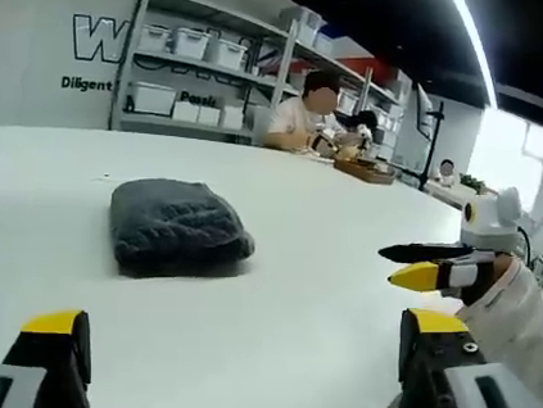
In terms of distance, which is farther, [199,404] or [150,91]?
[150,91]

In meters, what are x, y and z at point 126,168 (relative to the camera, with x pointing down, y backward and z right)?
(-0.084, -0.582, -0.346)

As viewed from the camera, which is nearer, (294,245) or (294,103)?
(294,245)

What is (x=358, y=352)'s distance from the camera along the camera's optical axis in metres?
0.256

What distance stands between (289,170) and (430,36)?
3.803 m

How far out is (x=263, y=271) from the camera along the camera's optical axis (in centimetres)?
36.3

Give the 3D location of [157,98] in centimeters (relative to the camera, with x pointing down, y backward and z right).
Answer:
(-97.7, -221.0, -103.7)

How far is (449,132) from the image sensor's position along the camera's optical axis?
538.5cm

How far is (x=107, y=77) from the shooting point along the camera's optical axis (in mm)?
2119

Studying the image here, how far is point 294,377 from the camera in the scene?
20.9cm

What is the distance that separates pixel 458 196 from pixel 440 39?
7.630 ft

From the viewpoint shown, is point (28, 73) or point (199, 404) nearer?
point (199, 404)

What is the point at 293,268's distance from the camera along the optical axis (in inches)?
15.39

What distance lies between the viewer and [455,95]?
5058 mm

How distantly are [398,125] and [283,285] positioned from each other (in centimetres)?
560.2

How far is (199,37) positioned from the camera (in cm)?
194.6

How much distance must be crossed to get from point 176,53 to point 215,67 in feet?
1.246
